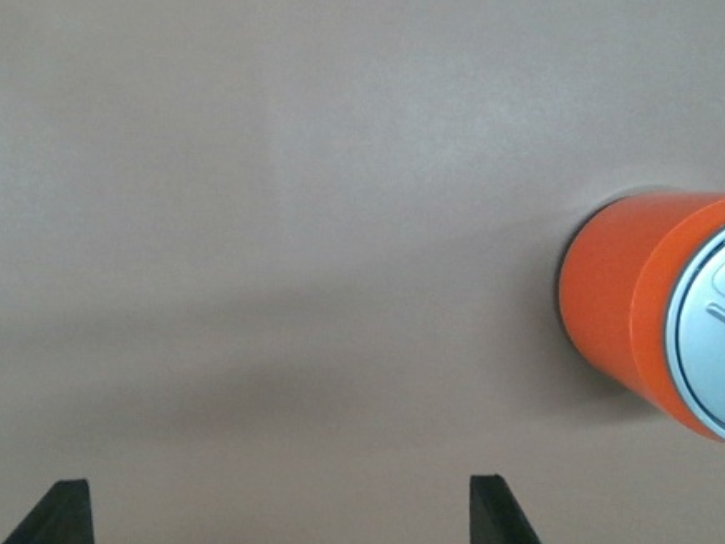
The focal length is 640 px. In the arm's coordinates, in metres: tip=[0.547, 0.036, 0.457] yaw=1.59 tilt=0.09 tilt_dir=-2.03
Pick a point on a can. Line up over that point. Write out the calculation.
Can: pixel (709, 299)
Going straight down, the gripper lands at: (348, 279)
Error right in the image ≈ 0.239 m
Error up in the image ≈ 0.008 m (measured parallel to the ground, though from here the point appears below the landing spot)
Image right, in the arm's axes = (cos(yaw), sin(yaw)) = (cos(1.59), sin(1.59)) = (-0.019, 1.000)
Image up, in the arm's axes = (-sin(yaw), cos(yaw)) = (-1.000, -0.019)
Move = error right × image right + error up × image up = 0.239 × (-0.019, 1.000) + 0.008 × (-1.000, -0.019) = (-0.013, 0.239) m
Goal = tip + move = (0.547, 0.036) + (-0.013, 0.239) = (0.534, 0.275) m
Length of the move = √((-0.013)² + 0.239²) = 0.239 m
Lined up before moving (within 0.02 m)? 0.239 ≥ 0.02, so no
